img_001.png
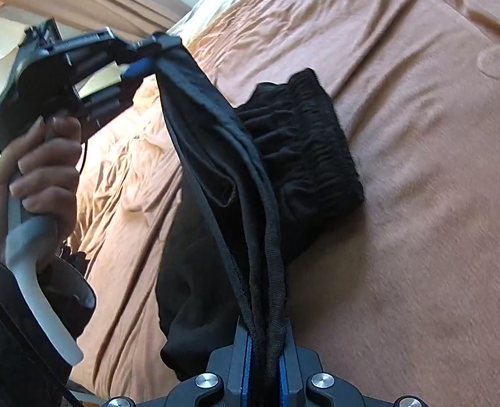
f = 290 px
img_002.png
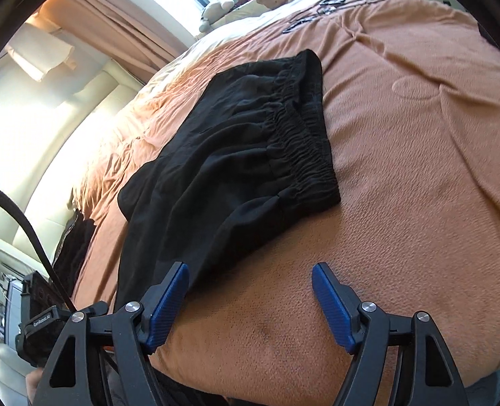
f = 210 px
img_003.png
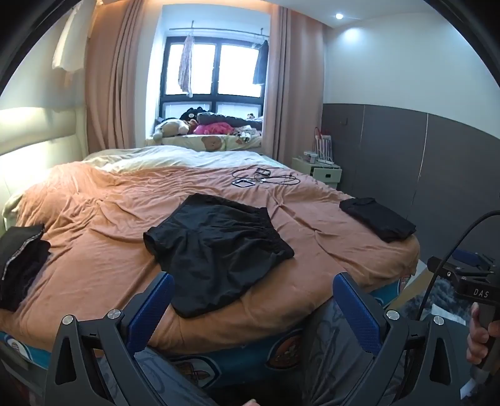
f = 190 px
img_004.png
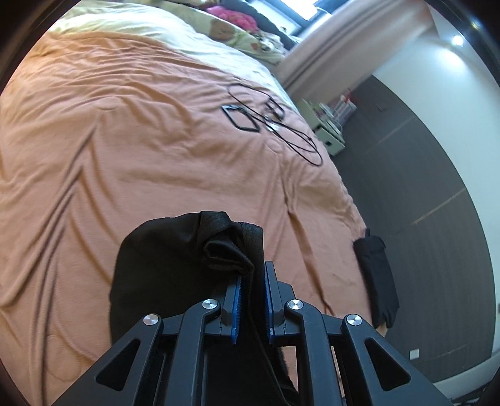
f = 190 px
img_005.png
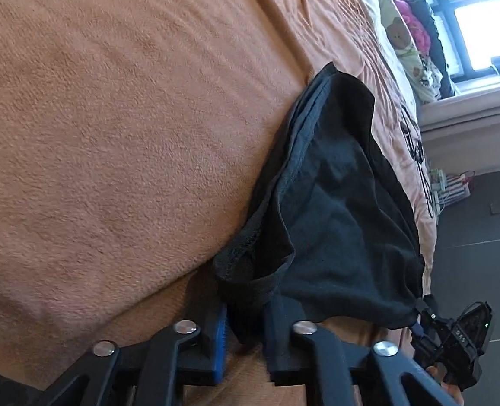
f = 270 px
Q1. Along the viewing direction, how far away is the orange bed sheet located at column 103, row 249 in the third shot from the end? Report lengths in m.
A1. 0.402 m.

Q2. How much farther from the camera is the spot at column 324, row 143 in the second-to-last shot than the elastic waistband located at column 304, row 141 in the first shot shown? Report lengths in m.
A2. 1.170 m.

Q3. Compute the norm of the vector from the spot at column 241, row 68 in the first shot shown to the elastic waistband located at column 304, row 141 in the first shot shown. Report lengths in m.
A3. 0.390 m.

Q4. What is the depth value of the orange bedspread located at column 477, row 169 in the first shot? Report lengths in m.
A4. 0.147 m.

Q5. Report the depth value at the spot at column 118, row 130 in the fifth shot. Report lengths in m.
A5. 0.102 m.

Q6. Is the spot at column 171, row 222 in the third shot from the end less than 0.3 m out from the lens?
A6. No.

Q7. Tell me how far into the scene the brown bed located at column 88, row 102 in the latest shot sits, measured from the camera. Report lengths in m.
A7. 0.092 m.

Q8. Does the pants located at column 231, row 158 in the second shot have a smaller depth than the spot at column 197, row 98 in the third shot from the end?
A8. Yes.

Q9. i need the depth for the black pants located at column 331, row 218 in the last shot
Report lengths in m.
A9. 0.197 m.

